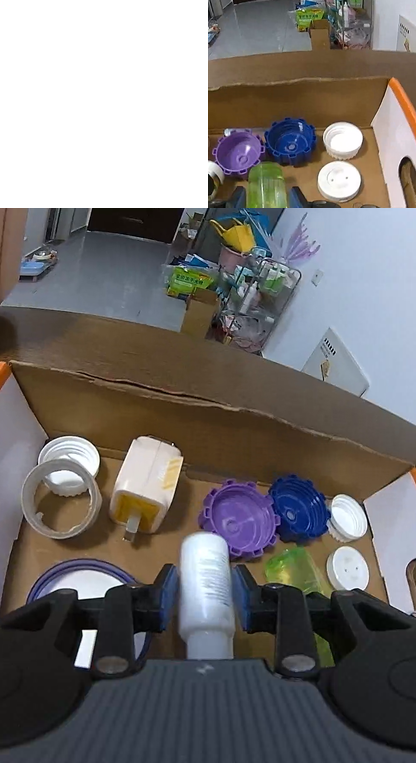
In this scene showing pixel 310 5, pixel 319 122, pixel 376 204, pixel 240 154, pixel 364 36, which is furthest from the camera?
pixel 310 5

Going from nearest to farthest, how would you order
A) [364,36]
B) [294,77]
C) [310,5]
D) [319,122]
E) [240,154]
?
[240,154], [319,122], [294,77], [364,36], [310,5]

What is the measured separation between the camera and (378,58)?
1.346ft

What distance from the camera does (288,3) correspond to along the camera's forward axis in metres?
3.745

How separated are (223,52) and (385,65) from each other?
2.258 metres

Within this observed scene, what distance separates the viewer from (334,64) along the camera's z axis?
389 mm

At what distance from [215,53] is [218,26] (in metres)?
1.023

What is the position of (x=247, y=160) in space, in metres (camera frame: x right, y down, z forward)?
(-0.061, 0.054, 0.208)

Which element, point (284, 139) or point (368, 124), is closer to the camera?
point (284, 139)

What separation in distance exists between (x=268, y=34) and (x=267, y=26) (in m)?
0.327

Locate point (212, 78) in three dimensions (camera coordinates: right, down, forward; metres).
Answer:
(-0.172, -0.048, 0.376)

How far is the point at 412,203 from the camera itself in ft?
0.504

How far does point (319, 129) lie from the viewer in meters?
0.255

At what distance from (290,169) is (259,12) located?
3.640 metres

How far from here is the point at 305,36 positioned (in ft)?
8.095

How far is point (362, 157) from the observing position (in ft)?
0.758

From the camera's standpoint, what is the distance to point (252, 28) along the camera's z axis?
284.1cm

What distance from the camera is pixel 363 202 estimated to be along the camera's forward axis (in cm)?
19.2

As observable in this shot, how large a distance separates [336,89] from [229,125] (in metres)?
0.128

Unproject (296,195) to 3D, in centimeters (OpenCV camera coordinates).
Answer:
(-0.7, 4.7, 11.2)

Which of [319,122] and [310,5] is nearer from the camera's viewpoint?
[319,122]

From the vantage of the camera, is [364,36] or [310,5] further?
[310,5]

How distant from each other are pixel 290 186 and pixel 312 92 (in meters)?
0.094
